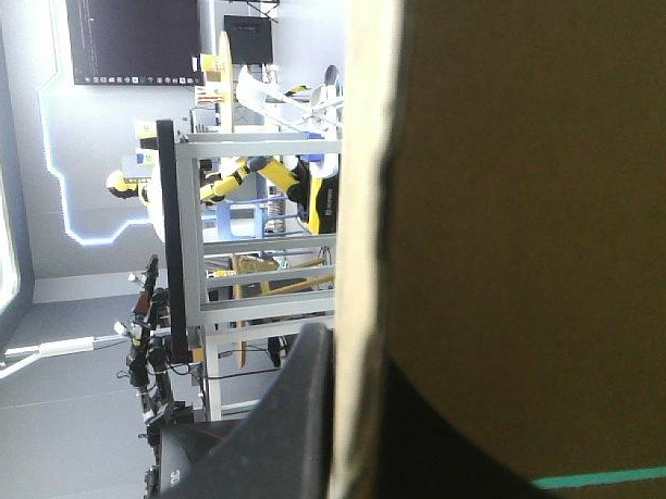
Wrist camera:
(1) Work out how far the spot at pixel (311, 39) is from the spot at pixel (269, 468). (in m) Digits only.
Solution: 3.56
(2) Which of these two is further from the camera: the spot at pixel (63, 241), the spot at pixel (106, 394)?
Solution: spot at pixel (63, 241)
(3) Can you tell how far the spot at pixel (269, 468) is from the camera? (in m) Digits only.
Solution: 0.07
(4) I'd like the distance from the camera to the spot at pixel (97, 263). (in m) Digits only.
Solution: 5.09
